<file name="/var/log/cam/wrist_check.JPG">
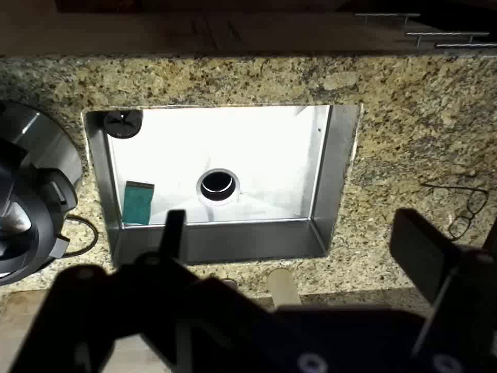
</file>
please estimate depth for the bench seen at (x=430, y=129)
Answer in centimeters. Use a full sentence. The bench seen at (x=430, y=129) appears at a camera distance of 78.4 centimetres.
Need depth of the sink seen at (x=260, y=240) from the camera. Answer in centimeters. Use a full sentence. In camera coordinates, the sink seen at (x=260, y=240) has a depth of 98.4 centimetres.
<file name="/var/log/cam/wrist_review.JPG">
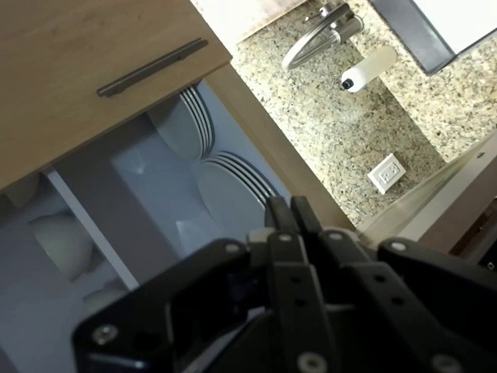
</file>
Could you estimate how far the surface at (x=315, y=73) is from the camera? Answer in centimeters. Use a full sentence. The distance between the lens and the surface at (x=315, y=73) is 112.7 centimetres.
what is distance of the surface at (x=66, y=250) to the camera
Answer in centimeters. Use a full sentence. The surface at (x=66, y=250) lies at roughly 65.7 centimetres from the camera.
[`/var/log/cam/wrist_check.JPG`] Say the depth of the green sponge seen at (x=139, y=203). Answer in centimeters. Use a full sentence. The distance from the camera to the green sponge seen at (x=139, y=203) is 90.2 centimetres.
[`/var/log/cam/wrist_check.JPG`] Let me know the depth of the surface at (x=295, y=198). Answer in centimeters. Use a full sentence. The camera depth at the surface at (x=295, y=198) is 101.5 centimetres.
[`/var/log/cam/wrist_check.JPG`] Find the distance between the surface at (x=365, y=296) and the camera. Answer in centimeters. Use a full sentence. The picture puts the surface at (x=365, y=296) at a depth of 100.5 centimetres.
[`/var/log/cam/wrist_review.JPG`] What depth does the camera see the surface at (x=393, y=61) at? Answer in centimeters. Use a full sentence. The surface at (x=393, y=61) is at a depth of 113.2 centimetres.
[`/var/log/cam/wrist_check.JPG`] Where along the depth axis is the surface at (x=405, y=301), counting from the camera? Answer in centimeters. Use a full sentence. The camera depth at the surface at (x=405, y=301) is 100.4 centimetres.
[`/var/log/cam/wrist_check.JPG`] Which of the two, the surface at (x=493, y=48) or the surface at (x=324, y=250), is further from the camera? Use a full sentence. Between the surface at (x=493, y=48) and the surface at (x=324, y=250), the one lying at greater depth is the surface at (x=324, y=250).
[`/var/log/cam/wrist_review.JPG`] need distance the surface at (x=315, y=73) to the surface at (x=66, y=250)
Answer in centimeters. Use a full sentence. The real-world distance between the surface at (x=315, y=73) and the surface at (x=66, y=250) is approximately 83.0 centimetres.
